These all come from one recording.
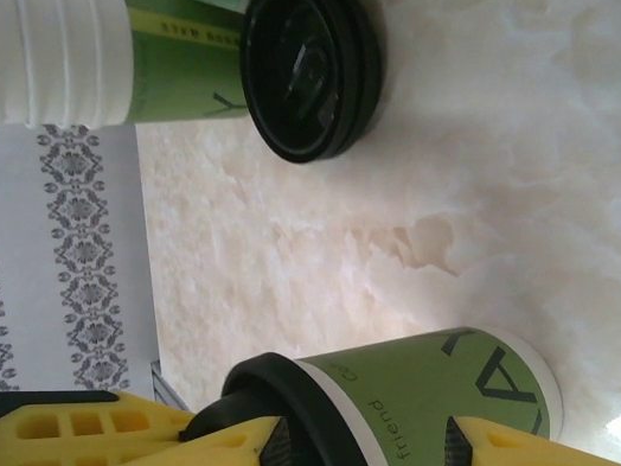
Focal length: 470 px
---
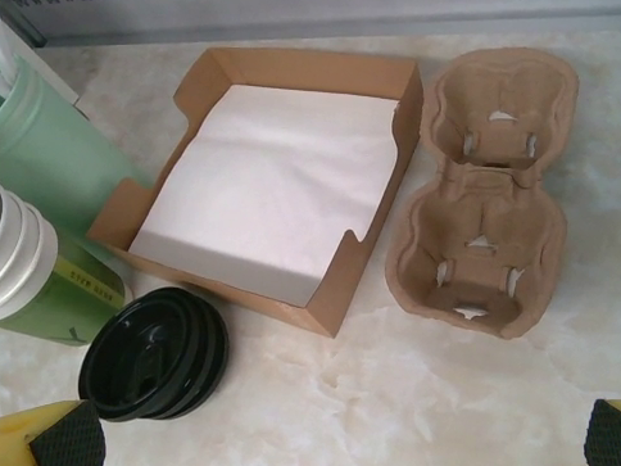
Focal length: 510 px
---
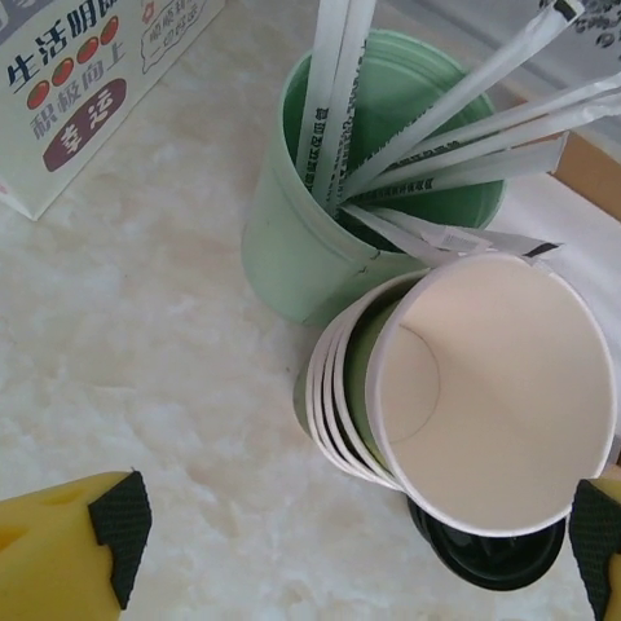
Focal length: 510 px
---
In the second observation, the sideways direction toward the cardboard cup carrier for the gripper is right.
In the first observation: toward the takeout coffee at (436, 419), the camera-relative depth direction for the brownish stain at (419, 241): closer
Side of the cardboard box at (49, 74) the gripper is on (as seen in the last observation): right
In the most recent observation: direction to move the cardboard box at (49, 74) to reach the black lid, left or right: right
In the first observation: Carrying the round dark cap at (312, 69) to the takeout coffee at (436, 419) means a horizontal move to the right in the frame.
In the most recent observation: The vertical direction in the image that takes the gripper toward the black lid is down.
